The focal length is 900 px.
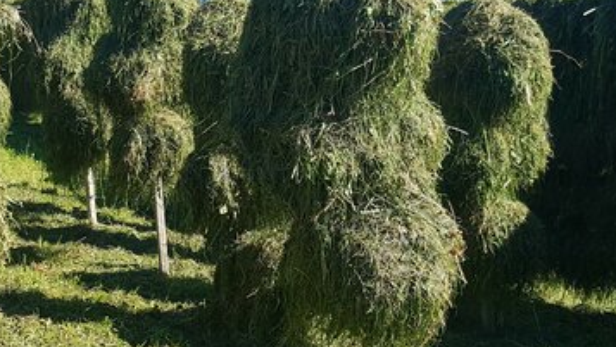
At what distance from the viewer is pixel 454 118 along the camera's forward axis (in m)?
9.26

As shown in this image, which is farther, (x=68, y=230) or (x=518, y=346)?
(x=68, y=230)

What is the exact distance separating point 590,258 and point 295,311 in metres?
6.15

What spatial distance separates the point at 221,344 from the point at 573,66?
20.4 ft

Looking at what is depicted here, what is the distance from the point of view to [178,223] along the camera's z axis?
9997 millimetres

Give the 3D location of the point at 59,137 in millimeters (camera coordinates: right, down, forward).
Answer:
(-3370, -495, 12118)

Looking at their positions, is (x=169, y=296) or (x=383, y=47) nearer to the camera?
(x=383, y=47)

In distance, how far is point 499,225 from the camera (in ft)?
30.7

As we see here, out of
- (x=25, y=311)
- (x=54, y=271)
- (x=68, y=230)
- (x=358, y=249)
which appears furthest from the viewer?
(x=68, y=230)

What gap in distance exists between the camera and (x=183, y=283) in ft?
35.7

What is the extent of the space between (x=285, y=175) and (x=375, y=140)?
64 centimetres

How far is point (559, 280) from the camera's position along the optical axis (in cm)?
1176

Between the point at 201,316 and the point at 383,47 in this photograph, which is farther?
the point at 201,316

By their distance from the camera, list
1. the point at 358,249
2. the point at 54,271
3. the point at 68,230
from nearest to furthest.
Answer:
the point at 358,249 → the point at 54,271 → the point at 68,230

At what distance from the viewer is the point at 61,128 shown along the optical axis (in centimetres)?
1205

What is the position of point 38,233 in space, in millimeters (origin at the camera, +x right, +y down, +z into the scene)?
(-3811, 850, 12683)

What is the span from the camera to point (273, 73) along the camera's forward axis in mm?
6057

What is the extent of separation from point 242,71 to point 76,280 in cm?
507

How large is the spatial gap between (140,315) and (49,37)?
5037 millimetres

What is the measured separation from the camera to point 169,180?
34.8 ft

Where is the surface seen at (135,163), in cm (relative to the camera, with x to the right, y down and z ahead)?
(-201, -12, 1041)

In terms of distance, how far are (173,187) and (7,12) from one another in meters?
5.71

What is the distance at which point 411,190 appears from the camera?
593 cm
